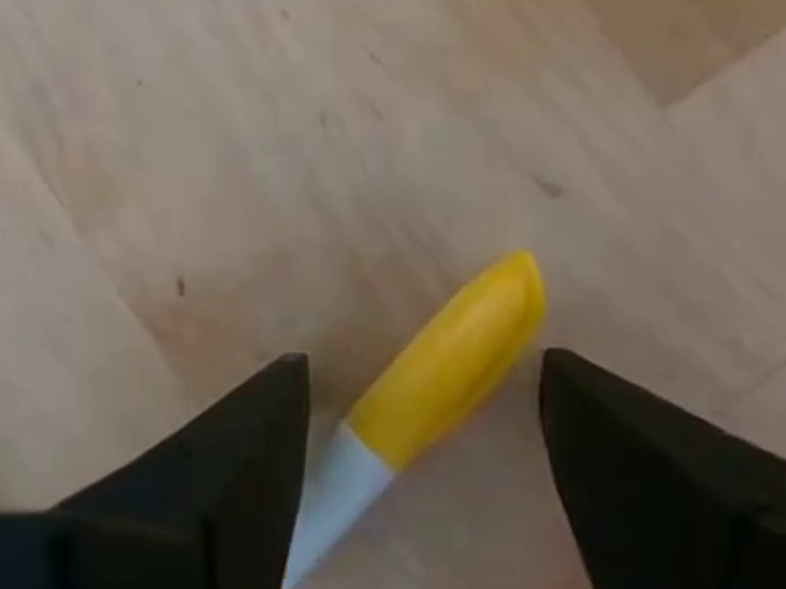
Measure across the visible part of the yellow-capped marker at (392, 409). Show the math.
True size ~ 1.4 cm
Edge pixels: (369, 386), (428, 445)
Size in pixels = sqrt((428 - 369)**2 + (445 - 386)**2) = 83 px
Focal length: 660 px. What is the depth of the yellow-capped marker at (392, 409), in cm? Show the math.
Depth = focal length * true size / size in pixels = 660 * 1.4 / 83 = 11.1 cm
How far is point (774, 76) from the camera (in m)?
0.11
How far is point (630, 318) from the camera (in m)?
0.11
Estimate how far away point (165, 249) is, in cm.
11.4
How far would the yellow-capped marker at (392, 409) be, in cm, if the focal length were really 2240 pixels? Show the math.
Depth = focal length * true size / size in pixels = 2240 * 1.4 / 83 = 37.8 cm
